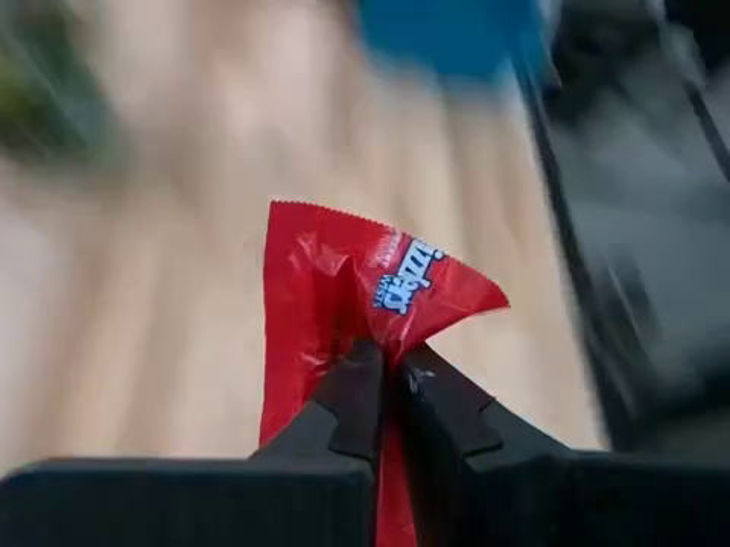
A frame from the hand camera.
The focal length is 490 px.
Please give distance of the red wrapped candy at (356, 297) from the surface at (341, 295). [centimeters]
0.4 cm
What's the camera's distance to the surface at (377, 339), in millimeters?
99 mm
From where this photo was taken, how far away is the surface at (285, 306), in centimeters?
10.9 cm
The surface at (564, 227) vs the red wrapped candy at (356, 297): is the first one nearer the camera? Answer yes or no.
no
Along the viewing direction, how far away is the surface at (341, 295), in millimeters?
104 mm
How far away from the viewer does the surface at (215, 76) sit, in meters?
0.503 m
